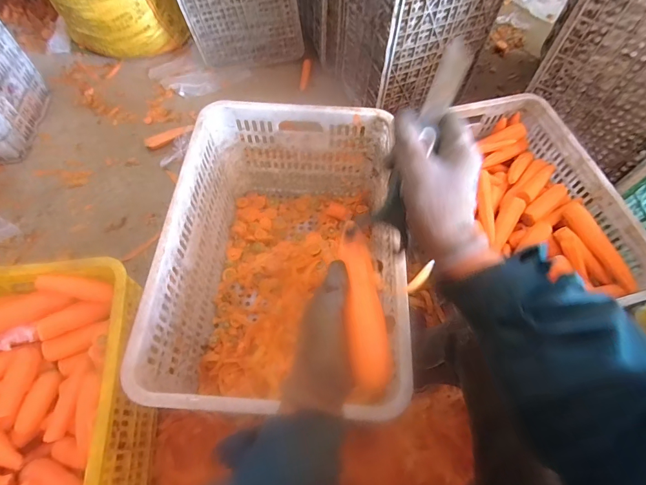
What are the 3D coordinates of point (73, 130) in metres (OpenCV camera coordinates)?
(-0.852, -0.380, 1.247)

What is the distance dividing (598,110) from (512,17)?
1.045 meters

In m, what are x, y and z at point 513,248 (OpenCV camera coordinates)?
(0.420, 0.013, 0.800)

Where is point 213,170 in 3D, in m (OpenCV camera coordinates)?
(-0.259, -0.170, 0.861)

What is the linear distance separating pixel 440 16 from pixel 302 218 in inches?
25.14

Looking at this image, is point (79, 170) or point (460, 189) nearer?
point (460, 189)

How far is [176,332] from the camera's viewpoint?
689mm

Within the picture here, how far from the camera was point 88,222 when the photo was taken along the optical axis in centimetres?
105.0

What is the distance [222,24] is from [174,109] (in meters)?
0.336

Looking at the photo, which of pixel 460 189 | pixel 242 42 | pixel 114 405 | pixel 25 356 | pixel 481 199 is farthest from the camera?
pixel 242 42

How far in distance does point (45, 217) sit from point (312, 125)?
2.740ft

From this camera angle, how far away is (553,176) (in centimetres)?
90.1

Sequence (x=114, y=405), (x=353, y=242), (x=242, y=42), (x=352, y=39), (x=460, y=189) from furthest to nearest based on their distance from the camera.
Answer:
(x=242, y=42) → (x=352, y=39) → (x=114, y=405) → (x=353, y=242) → (x=460, y=189)

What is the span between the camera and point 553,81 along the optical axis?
955mm

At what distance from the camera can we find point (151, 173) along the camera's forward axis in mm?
1142

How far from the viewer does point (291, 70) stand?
1.373 m

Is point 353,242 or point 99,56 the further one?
point 99,56

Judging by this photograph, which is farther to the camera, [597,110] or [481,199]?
[597,110]

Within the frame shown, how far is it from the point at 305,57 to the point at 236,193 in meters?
0.705

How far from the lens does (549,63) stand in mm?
940

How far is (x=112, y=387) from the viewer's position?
22.02 inches

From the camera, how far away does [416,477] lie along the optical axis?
61.9cm

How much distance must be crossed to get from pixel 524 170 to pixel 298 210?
592 millimetres
